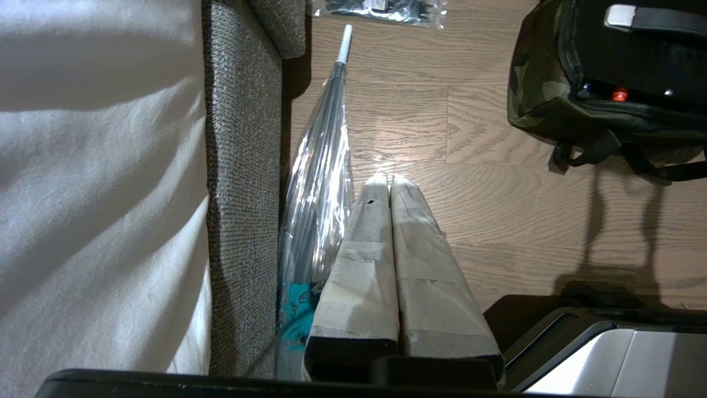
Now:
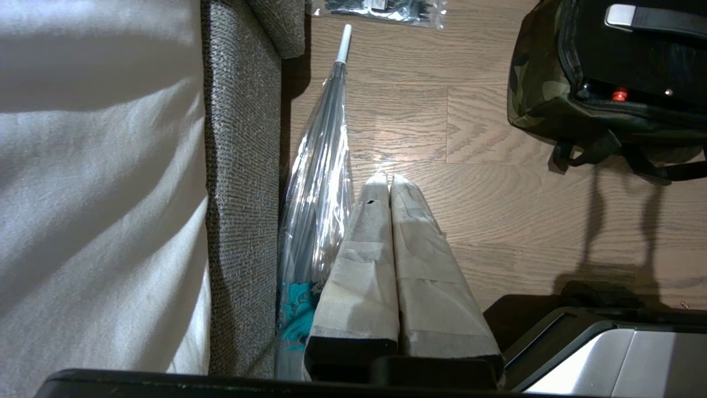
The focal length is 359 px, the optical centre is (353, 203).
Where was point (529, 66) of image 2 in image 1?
[529, 66]
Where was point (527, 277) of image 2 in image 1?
[528, 277]
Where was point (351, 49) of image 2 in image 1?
[352, 49]
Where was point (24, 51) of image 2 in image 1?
[27, 50]
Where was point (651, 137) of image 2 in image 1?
[651, 138]
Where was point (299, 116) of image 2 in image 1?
[299, 116]
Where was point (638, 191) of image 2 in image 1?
[639, 191]
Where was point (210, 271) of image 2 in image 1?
[211, 270]
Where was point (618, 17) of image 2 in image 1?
[619, 18]
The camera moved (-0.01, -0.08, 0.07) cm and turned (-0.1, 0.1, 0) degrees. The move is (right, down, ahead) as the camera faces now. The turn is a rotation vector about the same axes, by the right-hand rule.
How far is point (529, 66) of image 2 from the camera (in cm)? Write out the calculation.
Same point in image 1: (529, 66)
Lens distortion: small
Without the rotation = (529, 66) rotated by (0.1, -0.1, 0) degrees = (528, 65)
Disparity in x = 528 - 529 = -1 px, too small to triangulate
Depth: about 51.9 cm
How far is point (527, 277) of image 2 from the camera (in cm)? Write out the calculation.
Same point in image 1: (528, 277)
Lens distortion: small
Without the rotation = (528, 277) rotated by (0.1, -0.1, 0) degrees = (527, 276)
Disparity in y = 276 - 277 = -1 px, too small to triangulate
Depth: about 58.4 cm
